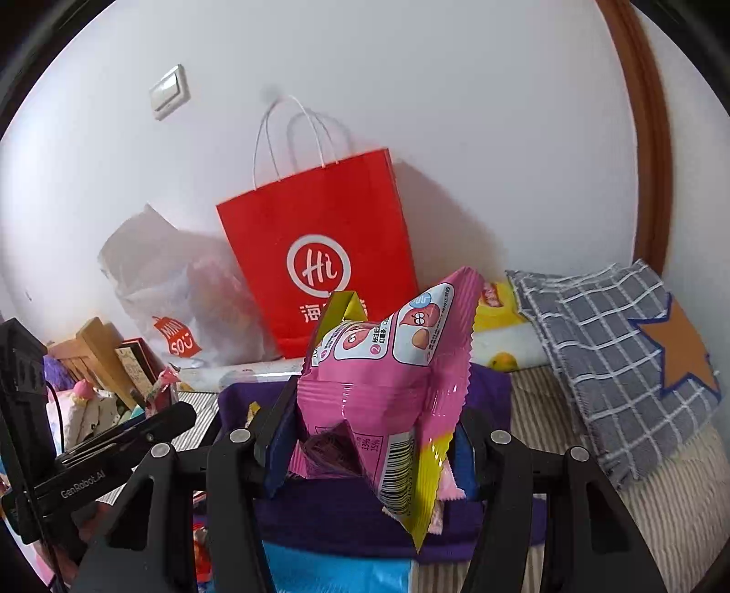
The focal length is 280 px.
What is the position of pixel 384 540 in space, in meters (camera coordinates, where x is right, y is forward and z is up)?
(0.011, 0.179, -0.194)

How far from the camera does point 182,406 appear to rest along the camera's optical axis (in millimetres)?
141

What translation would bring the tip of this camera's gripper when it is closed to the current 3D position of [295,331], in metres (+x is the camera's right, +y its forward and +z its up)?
(-0.112, 0.275, 0.005)

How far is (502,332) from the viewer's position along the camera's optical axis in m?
0.327

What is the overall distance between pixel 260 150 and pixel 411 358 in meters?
0.413

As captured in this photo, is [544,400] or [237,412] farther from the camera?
[237,412]

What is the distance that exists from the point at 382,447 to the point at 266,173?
0.421 metres

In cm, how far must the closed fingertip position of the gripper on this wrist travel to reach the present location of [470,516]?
16.5

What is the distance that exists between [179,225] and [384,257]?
0.410 metres

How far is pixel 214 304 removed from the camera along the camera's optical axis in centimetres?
38.4

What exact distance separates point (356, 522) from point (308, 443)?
0.174m

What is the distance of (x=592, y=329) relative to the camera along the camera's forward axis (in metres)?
0.274

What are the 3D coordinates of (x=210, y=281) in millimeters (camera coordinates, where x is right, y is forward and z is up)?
(-248, 382, 45)

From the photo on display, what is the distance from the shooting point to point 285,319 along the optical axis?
1.293 feet

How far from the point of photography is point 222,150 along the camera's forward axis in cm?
35.1

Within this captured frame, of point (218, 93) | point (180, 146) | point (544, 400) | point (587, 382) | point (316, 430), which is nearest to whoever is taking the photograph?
point (316, 430)

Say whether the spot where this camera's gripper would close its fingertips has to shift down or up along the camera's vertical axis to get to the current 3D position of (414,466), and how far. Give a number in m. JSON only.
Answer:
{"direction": "down", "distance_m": 0.018}

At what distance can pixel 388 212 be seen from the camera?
11.27 inches

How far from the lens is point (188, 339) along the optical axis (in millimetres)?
387

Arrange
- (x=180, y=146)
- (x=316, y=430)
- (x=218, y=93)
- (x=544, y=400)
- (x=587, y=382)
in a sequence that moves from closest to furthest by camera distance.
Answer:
(x=316, y=430) < (x=587, y=382) < (x=544, y=400) < (x=218, y=93) < (x=180, y=146)

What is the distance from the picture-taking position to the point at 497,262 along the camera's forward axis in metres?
0.423

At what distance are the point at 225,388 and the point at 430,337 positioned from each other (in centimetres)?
39.3

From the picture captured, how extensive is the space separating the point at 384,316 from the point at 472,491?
30.1cm

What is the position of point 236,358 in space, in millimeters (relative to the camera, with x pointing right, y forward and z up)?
(-218, 413, -77)

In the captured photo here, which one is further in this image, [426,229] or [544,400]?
[426,229]

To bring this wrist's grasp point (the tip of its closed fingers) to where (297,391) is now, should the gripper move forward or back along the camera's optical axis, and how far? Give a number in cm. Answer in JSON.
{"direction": "back", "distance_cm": 2.7}

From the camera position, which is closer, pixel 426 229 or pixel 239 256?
pixel 239 256
